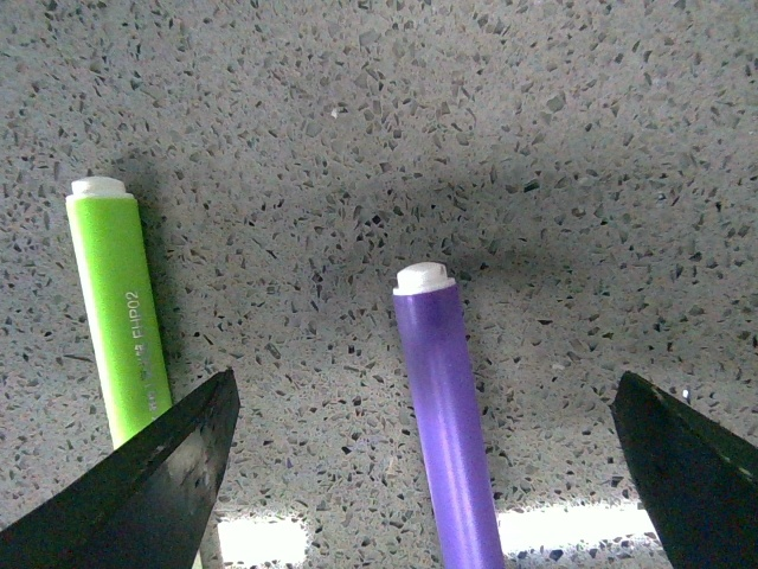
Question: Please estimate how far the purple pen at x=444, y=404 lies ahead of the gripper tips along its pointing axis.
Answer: Roughly 0.6 cm.

